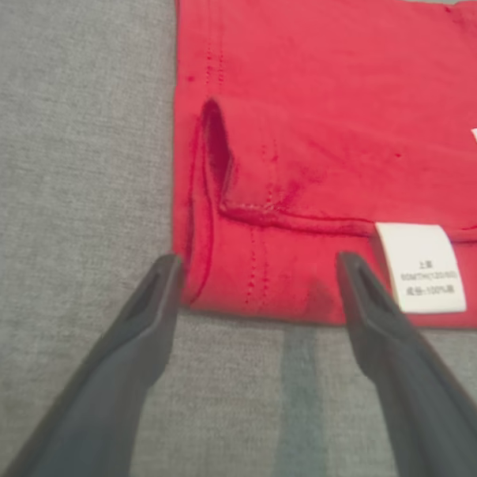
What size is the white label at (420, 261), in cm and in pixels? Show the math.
Actual size ≈ 3.1 cm
Endpoints: (411, 223), (434, 313)
Apparent size = sqrt((434 - 411)^2 + (313 - 223)^2) = 93 px
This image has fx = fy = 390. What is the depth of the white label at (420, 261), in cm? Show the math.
Distance from the camera = focal length * actual size / apparent size = 390 * 3.1 / 93 = 13.0 cm
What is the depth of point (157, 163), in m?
0.131
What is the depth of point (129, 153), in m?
0.130
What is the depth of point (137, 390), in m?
0.074
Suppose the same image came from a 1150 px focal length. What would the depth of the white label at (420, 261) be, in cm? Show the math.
Distance from the camera = focal length * actual size / apparent size = 1150 * 3.1 / 93 = 38.3 cm
